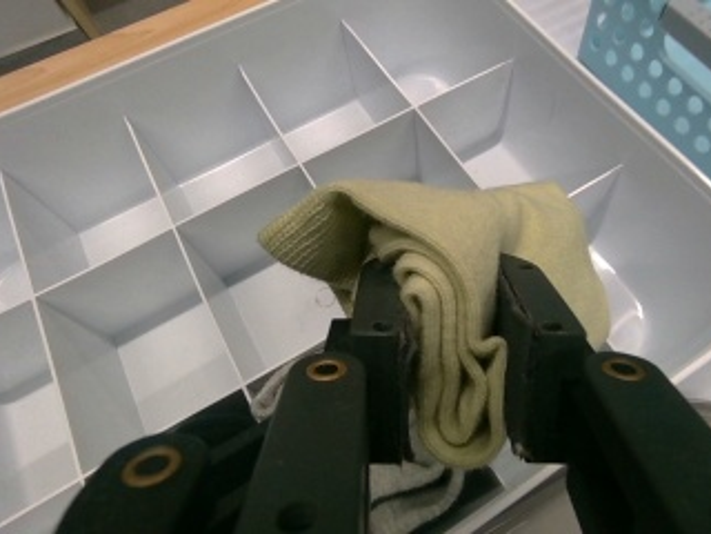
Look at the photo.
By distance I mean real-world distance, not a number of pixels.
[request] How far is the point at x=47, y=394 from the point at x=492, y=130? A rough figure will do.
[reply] 11 inches
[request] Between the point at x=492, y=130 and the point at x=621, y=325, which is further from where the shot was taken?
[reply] the point at x=492, y=130
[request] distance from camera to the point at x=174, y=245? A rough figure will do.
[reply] 9 inches
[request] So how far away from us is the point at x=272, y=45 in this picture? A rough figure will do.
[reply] 10 inches
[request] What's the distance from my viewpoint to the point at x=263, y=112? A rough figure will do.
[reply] 10 inches
